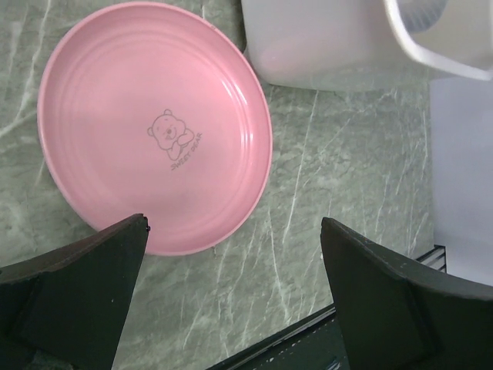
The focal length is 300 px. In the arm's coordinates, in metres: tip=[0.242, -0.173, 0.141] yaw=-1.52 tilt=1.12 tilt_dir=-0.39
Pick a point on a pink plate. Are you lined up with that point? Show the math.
Pink plate: at (155, 124)
Spot straight below the gripper: (134, 216)
Error right in the picture ≈ 0.014 m
Error up in the picture ≈ 0.078 m
Picture right, in the arm's axes = (cos(yaw), sin(yaw)) = (cos(-1.52), sin(-1.52)) = (0.051, -0.999)
Picture up, in the arm's axes = (-sin(yaw), cos(yaw)) = (0.999, 0.051)
Move = error right × picture right + error up × picture up = 0.014 × (0.051, -0.999) + 0.078 × (0.999, 0.051) = (0.079, -0.010) m
Goal = tip + move = (0.242, -0.173) + (0.079, -0.010) = (0.321, -0.183) m
Length of the move = √(0.079² + (-0.010)²) = 0.080 m
Lined up (within 0.02 m)? 0.080 ≥ 0.02, so no
